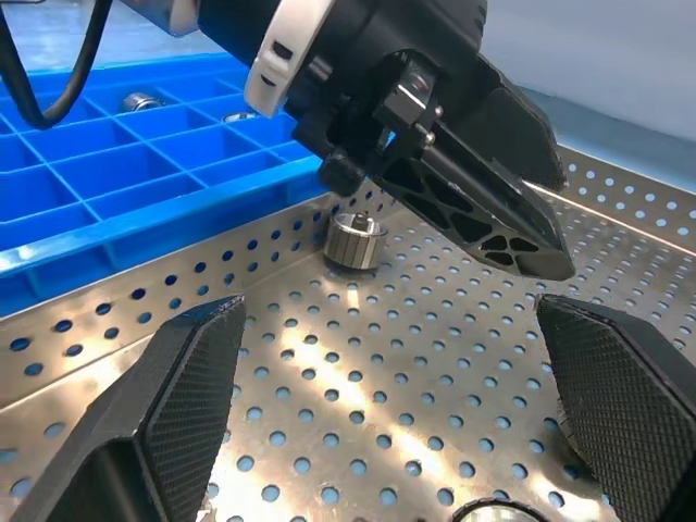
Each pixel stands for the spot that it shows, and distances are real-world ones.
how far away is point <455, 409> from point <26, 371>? 18.3 cm
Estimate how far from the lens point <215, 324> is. 8.1 cm
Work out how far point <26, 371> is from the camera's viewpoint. 17.4 cm
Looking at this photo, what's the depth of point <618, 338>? 7.3 cm
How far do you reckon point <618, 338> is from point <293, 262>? 20.6 cm
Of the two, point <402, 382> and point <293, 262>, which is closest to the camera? Point <402, 382>
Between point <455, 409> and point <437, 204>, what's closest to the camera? Point <437, 204>
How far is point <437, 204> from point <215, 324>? 7.9 cm
